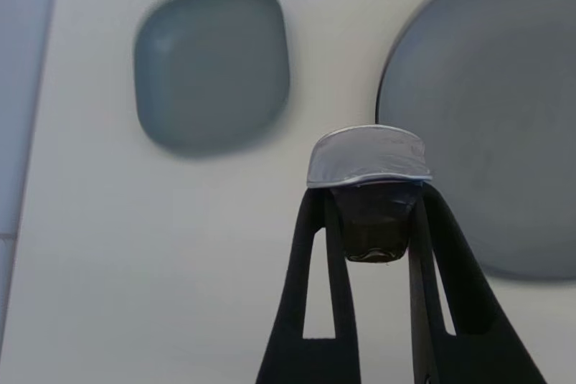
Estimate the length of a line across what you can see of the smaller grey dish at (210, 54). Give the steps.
Actual span ≈ 12.7 cm
Opposite edges: (135, 80), (288, 59)
Span in pixels = √((288 - 135)² + (80 - 59)²) = 154 px
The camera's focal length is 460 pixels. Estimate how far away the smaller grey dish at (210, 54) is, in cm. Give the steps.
Distance from the camera = focal length · actual span / span in pixels = 460 · 12.7 / 154 = 37.9 cm
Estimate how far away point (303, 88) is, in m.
0.365
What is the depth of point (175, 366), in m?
0.367
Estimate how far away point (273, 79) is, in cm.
36.7
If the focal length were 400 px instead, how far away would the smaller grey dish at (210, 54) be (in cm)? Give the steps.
Distance from the camera = focal length · actual span / span in pixels = 400 · 12.7 / 154 = 33.0 cm
